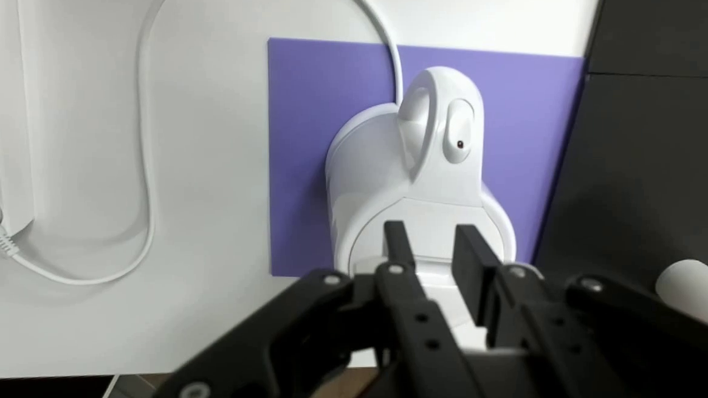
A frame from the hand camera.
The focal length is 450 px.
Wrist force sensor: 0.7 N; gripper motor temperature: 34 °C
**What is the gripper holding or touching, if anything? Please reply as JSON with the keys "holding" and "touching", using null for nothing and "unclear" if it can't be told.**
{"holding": null, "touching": "unclear"}

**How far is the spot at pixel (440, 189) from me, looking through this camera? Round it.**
0.27 m.

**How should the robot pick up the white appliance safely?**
Grip it by its handle and take care not to tug on the cord.

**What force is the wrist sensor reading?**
The wrist force sensor reads 0.7 N.

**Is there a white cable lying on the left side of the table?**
Yes, a white cable curves across the left side of the table.

